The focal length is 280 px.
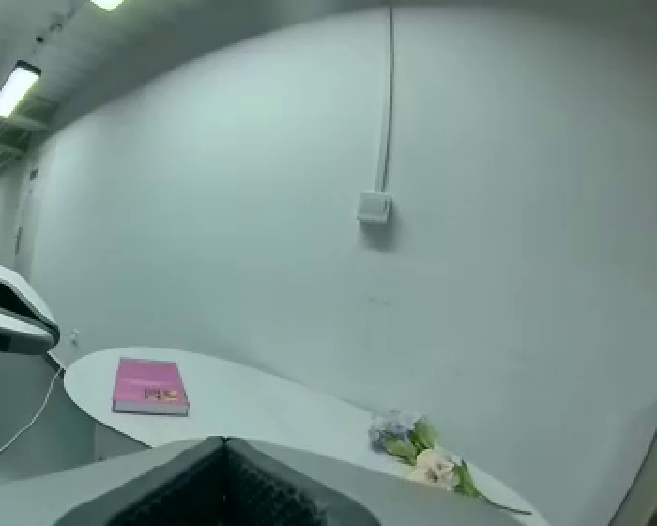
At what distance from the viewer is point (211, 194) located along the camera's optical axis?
3.469 ft

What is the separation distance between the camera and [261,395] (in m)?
0.67

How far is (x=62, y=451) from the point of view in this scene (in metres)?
0.77

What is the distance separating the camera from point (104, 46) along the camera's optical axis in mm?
1416

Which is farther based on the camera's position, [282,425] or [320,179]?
[320,179]

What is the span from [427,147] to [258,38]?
90.8 cm

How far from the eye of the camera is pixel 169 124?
121.0cm

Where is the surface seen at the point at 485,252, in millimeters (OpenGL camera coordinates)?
(408, 31, -748)

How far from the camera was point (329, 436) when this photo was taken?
1.880ft

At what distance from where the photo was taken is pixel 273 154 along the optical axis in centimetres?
98.4

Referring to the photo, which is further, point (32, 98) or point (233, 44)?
point (32, 98)

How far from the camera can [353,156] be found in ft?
2.93

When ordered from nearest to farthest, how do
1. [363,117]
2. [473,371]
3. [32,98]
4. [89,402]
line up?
[89,402] → [473,371] → [363,117] → [32,98]

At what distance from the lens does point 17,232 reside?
211.2 cm

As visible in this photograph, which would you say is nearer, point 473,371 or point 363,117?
point 473,371

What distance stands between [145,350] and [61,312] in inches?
60.27

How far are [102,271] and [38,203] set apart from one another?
5.959 feet

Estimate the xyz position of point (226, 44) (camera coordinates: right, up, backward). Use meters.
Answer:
(-0.415, 1.082, -1.157)

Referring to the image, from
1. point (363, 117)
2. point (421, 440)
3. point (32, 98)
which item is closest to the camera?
point (421, 440)

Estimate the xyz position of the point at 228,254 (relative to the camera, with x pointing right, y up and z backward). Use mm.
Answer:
(-361, 35, -992)

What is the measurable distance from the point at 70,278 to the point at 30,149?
107.83 inches

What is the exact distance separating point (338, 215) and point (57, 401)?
6.403 ft

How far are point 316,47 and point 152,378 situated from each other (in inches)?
49.10
